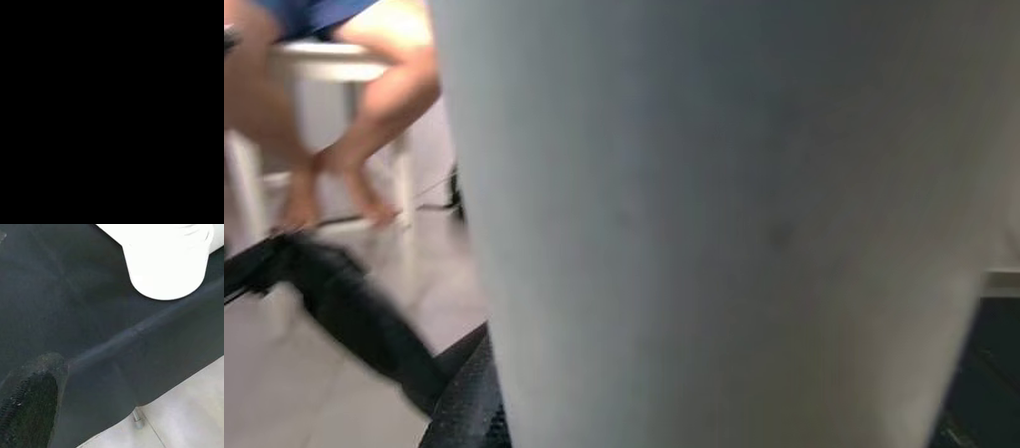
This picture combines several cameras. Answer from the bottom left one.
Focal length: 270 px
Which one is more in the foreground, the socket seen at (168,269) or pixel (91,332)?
The socket seen at (168,269)
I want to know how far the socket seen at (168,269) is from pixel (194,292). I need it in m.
0.042 m
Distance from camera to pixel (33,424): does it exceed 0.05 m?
Yes
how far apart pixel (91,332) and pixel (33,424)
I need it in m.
0.152 m
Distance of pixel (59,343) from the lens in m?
0.225 m
